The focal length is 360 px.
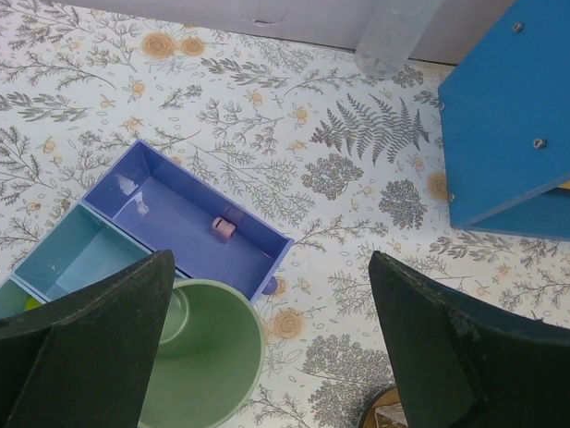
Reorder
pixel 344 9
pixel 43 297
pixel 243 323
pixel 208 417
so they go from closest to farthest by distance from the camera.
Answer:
pixel 208 417, pixel 243 323, pixel 43 297, pixel 344 9

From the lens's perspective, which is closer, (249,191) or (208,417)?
(208,417)

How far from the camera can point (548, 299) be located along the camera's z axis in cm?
42.3

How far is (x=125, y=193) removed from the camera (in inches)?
13.88

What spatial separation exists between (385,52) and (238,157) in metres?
0.228

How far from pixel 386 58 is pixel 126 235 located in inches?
14.74

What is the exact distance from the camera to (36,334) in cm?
6.4

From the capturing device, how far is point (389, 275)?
128 millimetres

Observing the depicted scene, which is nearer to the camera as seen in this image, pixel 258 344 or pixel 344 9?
pixel 258 344

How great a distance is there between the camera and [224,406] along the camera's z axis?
0.212 meters

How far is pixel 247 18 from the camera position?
0.465 m

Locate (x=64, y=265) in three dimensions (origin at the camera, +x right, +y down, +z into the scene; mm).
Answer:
(-204, 48, 326)

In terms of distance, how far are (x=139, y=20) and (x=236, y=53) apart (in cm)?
12.8

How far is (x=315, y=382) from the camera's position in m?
0.350

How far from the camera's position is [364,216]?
0.415m

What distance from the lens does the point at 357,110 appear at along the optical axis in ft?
1.508

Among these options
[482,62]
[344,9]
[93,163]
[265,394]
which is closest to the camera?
[265,394]

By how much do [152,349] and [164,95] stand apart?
1.185 ft

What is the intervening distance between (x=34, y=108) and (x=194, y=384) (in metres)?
0.346

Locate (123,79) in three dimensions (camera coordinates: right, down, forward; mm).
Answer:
(-189, -157, 416)

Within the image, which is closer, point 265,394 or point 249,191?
point 265,394

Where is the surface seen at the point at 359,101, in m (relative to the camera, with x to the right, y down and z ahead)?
(0.095, -0.144, 0.465)

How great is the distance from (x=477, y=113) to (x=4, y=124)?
514 mm
